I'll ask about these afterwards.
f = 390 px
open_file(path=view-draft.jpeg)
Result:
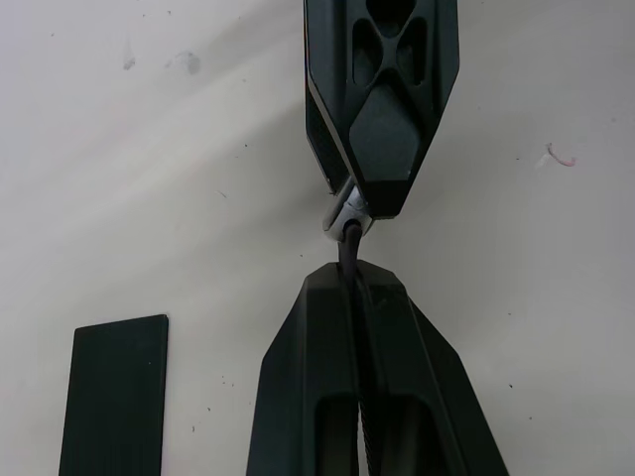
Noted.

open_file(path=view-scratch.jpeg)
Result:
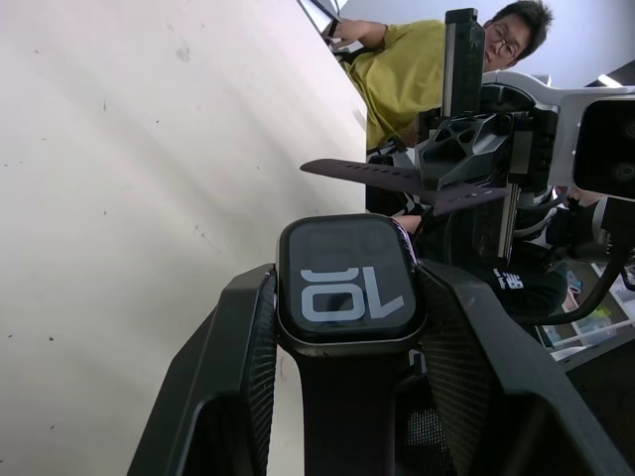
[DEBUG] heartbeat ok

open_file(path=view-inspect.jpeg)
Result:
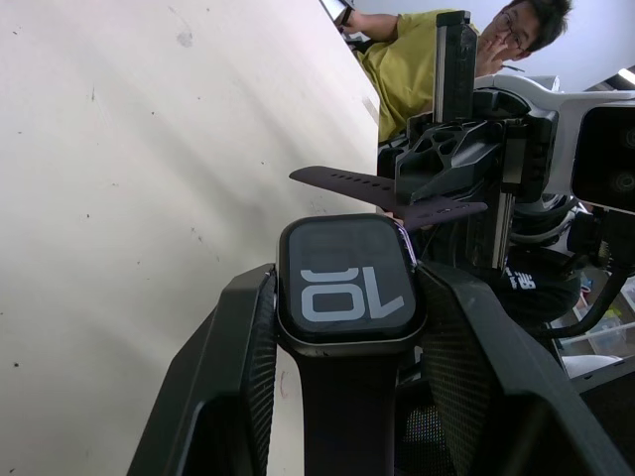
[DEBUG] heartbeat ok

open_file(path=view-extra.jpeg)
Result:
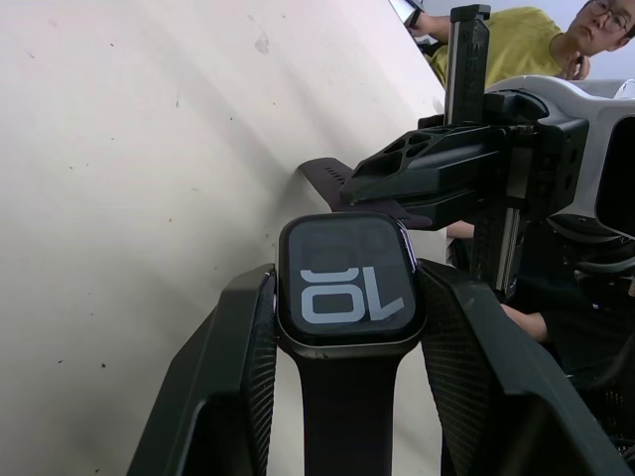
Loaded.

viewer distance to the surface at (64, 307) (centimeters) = 11.3
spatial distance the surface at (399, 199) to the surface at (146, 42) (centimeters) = 14.4
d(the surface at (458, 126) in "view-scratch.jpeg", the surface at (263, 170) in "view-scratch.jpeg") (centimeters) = 12.6
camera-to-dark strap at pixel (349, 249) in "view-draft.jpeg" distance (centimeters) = 9.0
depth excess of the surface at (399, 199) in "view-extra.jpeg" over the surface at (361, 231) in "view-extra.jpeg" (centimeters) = 2.3
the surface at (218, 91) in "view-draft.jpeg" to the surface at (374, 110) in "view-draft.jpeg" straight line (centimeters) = 16.2
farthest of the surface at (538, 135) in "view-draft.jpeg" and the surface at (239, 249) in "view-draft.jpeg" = surface at (239, 249) in "view-draft.jpeg"
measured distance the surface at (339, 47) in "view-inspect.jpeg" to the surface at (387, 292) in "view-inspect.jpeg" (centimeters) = 53.9
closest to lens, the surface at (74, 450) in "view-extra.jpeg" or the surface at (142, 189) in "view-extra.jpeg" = surface at (74, 450) in "view-extra.jpeg"
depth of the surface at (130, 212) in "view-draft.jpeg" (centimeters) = 20.7
